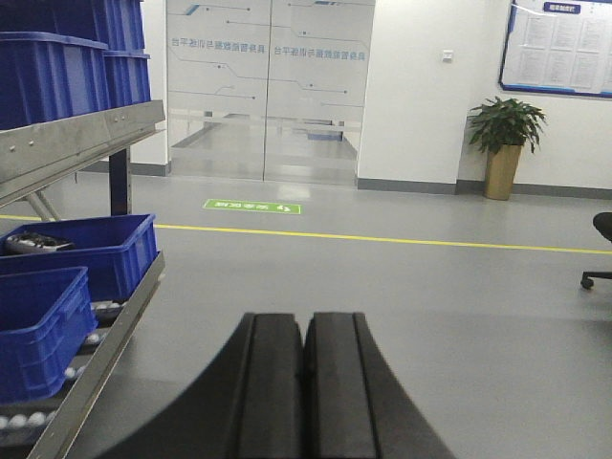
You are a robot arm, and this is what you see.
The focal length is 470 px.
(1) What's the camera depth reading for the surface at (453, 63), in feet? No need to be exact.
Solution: It's 14 feet away.
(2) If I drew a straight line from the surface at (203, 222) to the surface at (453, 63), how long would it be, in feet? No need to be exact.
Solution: Around 9 feet.
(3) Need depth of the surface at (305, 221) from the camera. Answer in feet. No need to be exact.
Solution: Roughly 11 feet from the viewpoint.
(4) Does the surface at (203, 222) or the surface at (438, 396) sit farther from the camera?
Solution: I think the surface at (203, 222).
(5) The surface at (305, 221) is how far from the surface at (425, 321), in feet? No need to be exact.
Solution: Just about 5 feet.
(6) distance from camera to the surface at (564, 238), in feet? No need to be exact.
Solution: That's 11 feet.
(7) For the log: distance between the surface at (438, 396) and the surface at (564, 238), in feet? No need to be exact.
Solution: That's roughly 7 feet.
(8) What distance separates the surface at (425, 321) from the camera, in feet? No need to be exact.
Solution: I'd estimate 7 feet.
